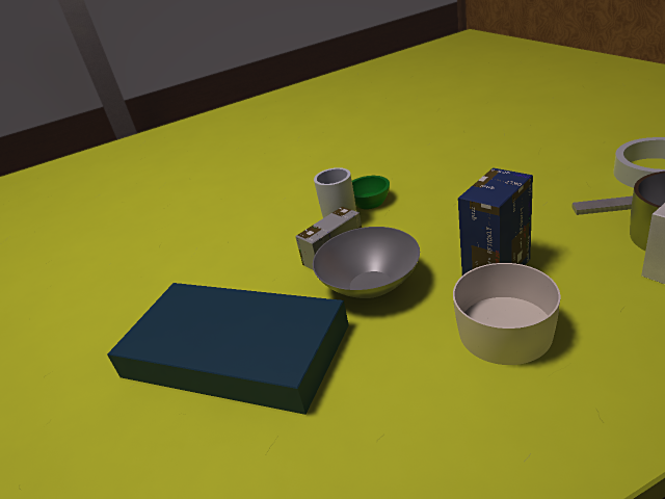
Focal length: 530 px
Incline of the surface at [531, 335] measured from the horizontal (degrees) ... 87
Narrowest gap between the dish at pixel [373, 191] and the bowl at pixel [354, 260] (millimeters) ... 93
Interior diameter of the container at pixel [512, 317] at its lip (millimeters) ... 80
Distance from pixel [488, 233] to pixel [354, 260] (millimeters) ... 150
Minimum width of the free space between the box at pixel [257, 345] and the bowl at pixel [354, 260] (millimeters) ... 9
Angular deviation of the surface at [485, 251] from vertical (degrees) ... 0
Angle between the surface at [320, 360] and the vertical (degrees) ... 0
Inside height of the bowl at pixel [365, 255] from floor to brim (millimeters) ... 35
